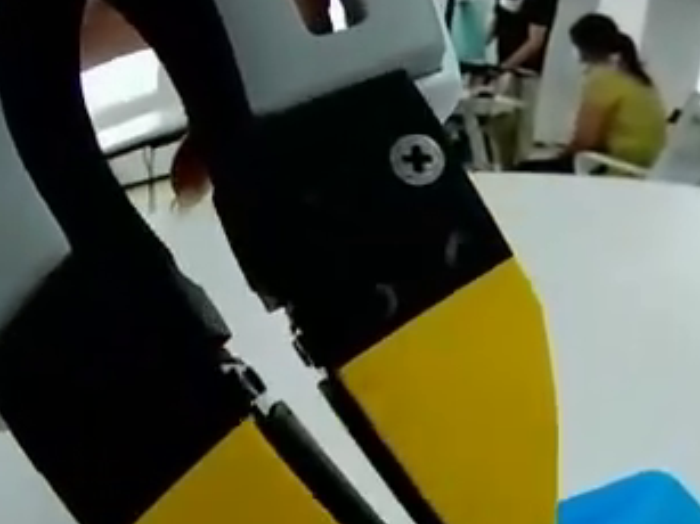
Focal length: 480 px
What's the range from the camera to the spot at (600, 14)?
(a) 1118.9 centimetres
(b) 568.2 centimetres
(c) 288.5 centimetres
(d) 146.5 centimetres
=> d
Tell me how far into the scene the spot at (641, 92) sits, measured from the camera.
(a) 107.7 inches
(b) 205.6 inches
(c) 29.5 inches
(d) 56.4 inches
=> d
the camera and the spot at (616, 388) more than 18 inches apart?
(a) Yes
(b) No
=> b
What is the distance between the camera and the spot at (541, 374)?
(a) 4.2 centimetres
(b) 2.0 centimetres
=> a
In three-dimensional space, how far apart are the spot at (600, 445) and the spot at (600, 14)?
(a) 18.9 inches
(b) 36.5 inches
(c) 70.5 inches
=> c
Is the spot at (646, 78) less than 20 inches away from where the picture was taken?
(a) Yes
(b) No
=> b
